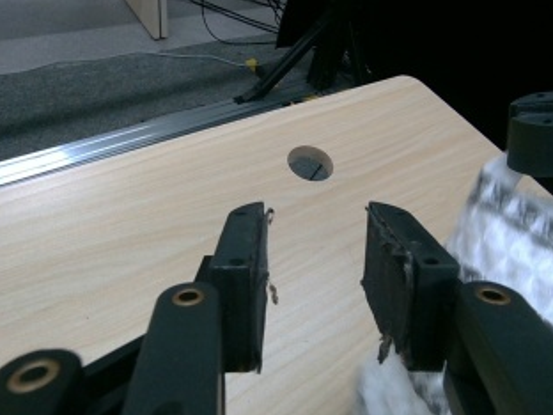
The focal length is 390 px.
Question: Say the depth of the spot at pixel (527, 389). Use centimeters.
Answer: Roughly 4.5 centimeters.

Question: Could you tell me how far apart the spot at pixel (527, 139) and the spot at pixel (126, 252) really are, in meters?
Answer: That's roughly 0.274 meters.

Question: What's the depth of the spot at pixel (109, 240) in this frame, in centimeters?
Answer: The spot at pixel (109, 240) sits about 30.7 centimeters away.

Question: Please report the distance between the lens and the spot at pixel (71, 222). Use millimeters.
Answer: 310 millimeters from the camera.

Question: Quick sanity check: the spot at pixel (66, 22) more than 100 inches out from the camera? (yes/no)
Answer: no

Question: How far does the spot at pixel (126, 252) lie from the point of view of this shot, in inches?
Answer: The camera is 12.0 inches from the spot at pixel (126, 252).

